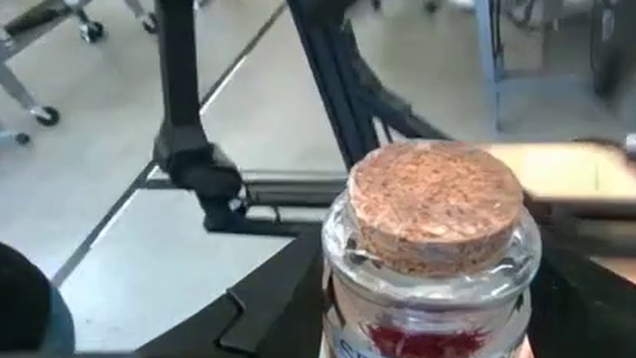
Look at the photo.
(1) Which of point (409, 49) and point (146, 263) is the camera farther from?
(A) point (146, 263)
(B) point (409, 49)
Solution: (B) point (409, 49)
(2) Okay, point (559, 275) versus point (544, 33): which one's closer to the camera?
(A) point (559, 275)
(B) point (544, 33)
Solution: (A) point (559, 275)
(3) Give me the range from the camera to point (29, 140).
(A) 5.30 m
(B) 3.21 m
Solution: (B) 3.21 m
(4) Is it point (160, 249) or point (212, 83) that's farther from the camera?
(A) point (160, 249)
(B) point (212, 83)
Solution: (B) point (212, 83)
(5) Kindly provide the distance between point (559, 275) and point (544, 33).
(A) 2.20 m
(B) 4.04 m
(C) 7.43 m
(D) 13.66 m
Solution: (A) 2.20 m
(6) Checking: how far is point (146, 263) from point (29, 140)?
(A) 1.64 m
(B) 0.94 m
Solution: (A) 1.64 m
